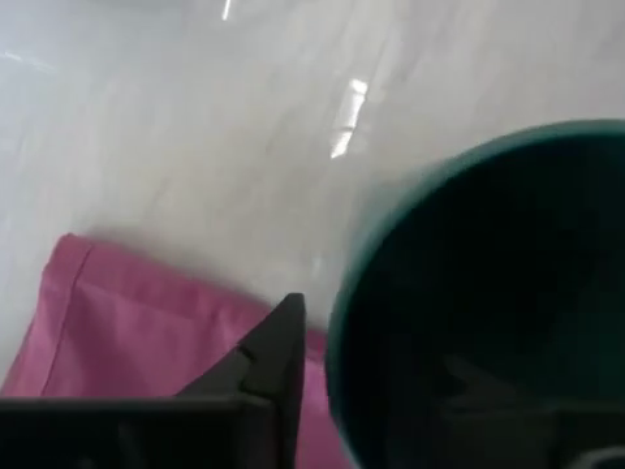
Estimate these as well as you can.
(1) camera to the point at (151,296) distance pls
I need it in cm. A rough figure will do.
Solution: about 19 cm
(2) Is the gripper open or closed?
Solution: The gripper's state isn't clear, because its fingers are dark and only partly in view.
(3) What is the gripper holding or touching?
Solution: It's hard to tell whether the gripper is touching anything, but a dark green round object is right by its fingers.
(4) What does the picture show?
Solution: A close view of a dark green, round-rimmed object beside a folded pink cloth on a pale, shiny surface, with dark gripper parts along the bottom.
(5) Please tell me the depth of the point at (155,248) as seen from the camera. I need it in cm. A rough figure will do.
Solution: about 19 cm
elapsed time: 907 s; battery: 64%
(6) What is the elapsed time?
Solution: The elapsed time is 907 s.
